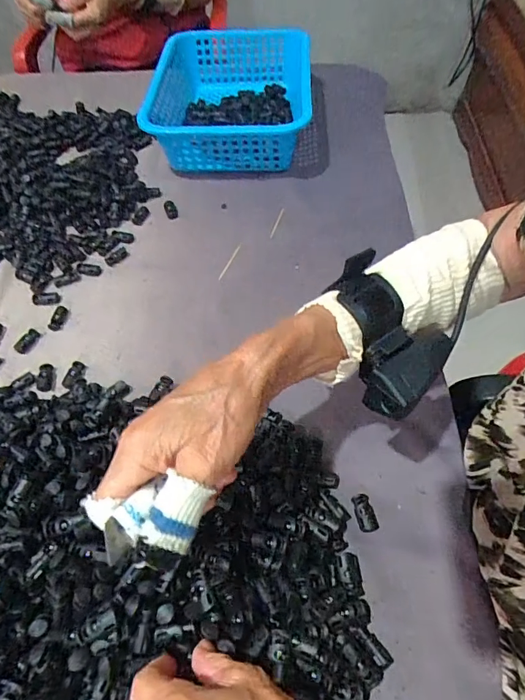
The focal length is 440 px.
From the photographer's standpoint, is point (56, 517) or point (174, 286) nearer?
point (56, 517)

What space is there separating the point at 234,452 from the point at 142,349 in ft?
0.864

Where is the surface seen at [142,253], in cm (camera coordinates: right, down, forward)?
(-14.6, -11.8, 53.5)

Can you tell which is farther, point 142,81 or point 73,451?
point 142,81

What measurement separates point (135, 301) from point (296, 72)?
47.9 cm

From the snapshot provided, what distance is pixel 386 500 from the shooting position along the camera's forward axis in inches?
14.16

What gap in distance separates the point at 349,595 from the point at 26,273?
47.1 cm

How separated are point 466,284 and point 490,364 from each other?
27.18 inches

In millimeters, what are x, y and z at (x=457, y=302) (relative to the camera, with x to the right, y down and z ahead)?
(140, -34, 316)

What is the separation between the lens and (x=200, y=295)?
19.76 inches

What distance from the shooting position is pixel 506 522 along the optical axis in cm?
30.5

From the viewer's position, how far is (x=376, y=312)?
0.928ft

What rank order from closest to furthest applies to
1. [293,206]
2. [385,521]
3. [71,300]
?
[385,521]
[71,300]
[293,206]

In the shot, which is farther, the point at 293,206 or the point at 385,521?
the point at 293,206

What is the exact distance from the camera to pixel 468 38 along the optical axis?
142.4 centimetres

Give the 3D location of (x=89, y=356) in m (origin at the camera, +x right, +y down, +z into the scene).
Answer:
(-0.176, 0.007, 0.447)

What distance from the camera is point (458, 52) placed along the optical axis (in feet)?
4.790

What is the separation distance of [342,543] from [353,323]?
174 mm

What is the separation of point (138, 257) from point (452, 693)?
0.495 meters

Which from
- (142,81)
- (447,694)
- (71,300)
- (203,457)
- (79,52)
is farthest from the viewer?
(79,52)

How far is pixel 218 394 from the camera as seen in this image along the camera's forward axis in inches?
9.13

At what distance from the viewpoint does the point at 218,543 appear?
1.041ft

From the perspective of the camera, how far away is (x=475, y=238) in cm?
31.2
